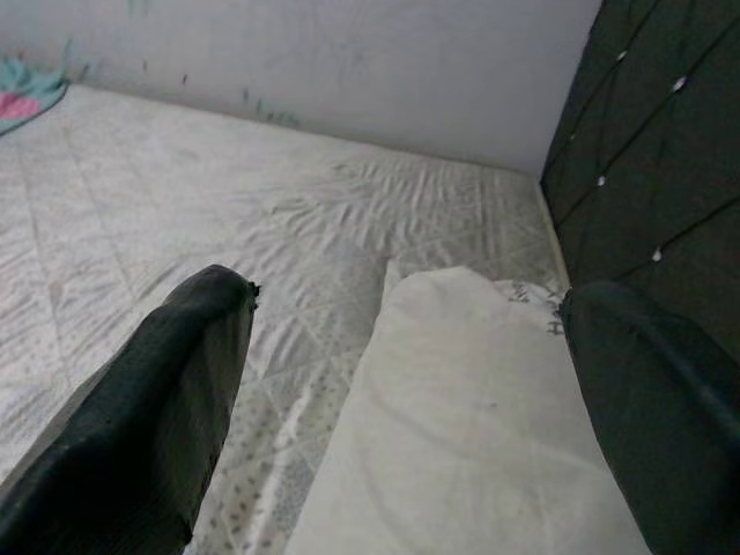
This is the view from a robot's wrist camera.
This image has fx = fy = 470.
Give me the depth of the spot at pixel 579,60. [centimetres] Leave out the unit. 108.3
At what distance from the camera does the spot at pixel 194,253 appear, in centimetres? Leave out the unit. 76.7
How far is the spot at pixel 30,178 from where the picture was taken, in centimetres? Leave out the unit. 90.1
camera to the spot at pixel 453,311 distance pls
[centimetres] Leave out the unit. 53.0
Depth of the spot at pixel 52,387 from the viewer, in centimetres? Leave out the unit. 52.4
Roughly how far is the spot at pixel 363,168 from the spot at pixel 52,387 in the actual scene, in centimetres? Leave out the unit. 79.7
Depth estimate for the spot at pixel 67,98, please. [centimetres] Leave out the unit. 126.6
In this picture, how far from the camera is the spot at pixel 363,168, in centimetres? Leave out the unit. 113.8
